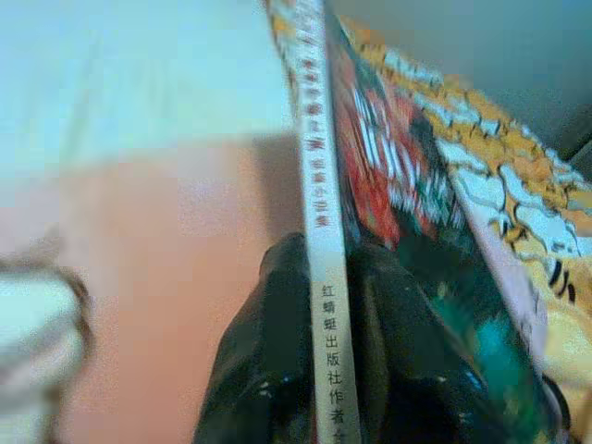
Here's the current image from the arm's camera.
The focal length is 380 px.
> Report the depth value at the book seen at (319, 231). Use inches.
~3.4 in
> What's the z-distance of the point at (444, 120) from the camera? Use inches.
~31.5 in
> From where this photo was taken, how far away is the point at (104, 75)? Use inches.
~17.2 in
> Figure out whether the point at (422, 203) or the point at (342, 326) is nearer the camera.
the point at (342, 326)
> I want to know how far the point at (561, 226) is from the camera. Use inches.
~23.5 in
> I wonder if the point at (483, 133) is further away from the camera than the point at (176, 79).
yes
